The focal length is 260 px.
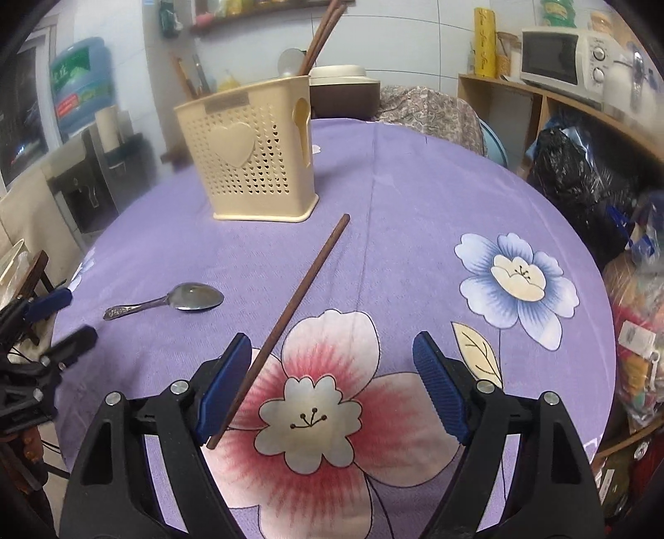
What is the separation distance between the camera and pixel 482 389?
0.067m

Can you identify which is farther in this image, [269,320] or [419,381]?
[269,320]

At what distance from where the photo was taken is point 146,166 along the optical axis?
82.8cm

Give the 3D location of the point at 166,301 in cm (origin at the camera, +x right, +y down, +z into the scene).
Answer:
(-15.6, 3.2, 20.3)

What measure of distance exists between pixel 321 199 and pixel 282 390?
231mm

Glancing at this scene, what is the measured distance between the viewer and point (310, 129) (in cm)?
24.9

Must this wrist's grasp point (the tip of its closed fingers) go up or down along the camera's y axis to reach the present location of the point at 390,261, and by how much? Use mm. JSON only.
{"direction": "up", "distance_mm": 43}

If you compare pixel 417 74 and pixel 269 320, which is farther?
pixel 417 74

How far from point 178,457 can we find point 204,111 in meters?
0.271

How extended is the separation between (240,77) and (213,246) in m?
1.159

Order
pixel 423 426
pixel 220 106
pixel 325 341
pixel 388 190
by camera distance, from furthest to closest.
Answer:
pixel 388 190 > pixel 220 106 > pixel 325 341 > pixel 423 426

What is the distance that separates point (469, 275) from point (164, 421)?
0.229 m

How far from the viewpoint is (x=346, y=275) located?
213 millimetres

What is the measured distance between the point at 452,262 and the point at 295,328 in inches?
5.88

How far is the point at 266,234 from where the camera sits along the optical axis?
26.5cm

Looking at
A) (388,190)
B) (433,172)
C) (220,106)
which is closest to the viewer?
(220,106)

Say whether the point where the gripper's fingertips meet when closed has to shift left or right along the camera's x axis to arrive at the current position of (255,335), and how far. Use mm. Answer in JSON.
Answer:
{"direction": "left", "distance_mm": 57}

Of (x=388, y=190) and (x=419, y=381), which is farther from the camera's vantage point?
(x=388, y=190)

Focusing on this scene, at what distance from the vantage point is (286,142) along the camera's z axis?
0.700 feet

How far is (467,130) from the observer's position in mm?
673

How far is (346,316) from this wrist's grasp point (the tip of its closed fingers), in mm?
55

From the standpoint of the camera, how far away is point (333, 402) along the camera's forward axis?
5.44 inches

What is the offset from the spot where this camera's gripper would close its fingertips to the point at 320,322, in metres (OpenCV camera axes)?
(-0.009, 0.003, 0.053)

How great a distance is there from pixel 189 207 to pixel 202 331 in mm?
236

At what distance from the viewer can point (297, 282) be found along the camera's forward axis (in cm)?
21.2

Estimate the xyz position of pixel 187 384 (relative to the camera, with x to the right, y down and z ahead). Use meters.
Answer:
(-0.049, 0.040, 0.070)

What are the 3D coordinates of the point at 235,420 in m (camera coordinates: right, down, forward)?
(-0.060, 0.095, 0.130)
